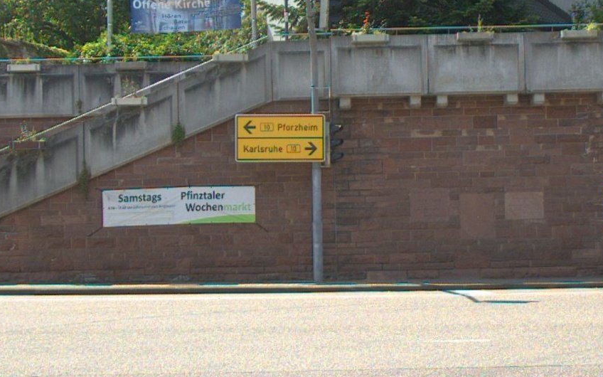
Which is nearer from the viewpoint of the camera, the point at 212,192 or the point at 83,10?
the point at 212,192

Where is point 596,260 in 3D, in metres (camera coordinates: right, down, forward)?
(6.80, 1.58, 26.15)

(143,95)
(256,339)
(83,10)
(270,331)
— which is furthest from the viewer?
(83,10)

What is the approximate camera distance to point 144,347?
12.5 meters

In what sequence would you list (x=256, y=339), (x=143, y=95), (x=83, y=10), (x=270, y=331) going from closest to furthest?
1. (x=256, y=339)
2. (x=270, y=331)
3. (x=143, y=95)
4. (x=83, y=10)

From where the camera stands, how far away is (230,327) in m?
14.2

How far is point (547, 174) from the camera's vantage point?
86.1 feet

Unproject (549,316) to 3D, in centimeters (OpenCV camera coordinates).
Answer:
(324, 160, 1484)

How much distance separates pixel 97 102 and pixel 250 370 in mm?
19577

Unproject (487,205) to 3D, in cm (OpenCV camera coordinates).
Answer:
(429, 37, 2629)

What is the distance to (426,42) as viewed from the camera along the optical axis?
25870mm

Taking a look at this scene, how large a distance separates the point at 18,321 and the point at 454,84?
42.9ft

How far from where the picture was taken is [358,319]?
49.2 feet

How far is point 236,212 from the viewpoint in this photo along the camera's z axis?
26.5 meters

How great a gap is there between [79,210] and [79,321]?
1144cm

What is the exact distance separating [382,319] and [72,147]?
13.5 meters

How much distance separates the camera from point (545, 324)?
1396 centimetres

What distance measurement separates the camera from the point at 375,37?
31.6 metres

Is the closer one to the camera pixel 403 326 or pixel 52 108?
pixel 403 326

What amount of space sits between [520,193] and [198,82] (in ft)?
25.6

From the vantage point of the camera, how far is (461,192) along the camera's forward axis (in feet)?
86.4

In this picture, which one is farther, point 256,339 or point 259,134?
point 259,134

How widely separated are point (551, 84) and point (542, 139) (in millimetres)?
1306
